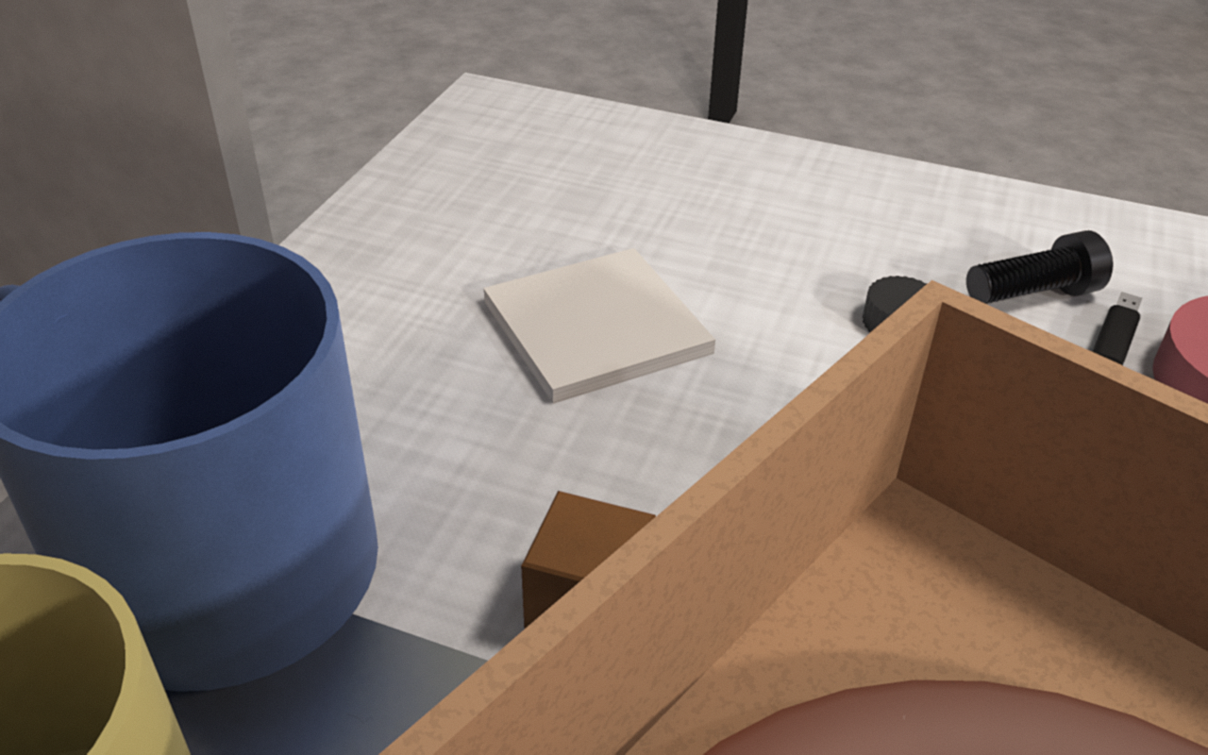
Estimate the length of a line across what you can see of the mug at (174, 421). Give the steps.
Physical span ≈ 12.5 cm
Edge pixels: (143, 238), (219, 687)
Span in the image = √((219 − 143)² + (687 − 238)²) = 455 px
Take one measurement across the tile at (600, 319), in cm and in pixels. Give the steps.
Physical span ≈ 6.7 cm
Edge pixels: (514, 347), (676, 296)
Span in the image = √((676 − 514)² + (347 − 296)²) = 170 px
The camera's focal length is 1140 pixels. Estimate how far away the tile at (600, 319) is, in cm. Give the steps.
Distance from the camera = focal length × physical span ÷ span in the image = 1140 × 6.7 ÷ 170 = 44.9 cm
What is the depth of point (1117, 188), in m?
1.97
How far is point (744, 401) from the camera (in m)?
0.40
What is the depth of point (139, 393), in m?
0.34
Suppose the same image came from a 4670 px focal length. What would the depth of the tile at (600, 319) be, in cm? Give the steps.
Distance from the camera = focal length × physical span ÷ span in the image = 4670 × 6.7 ÷ 170 = 184.1 cm
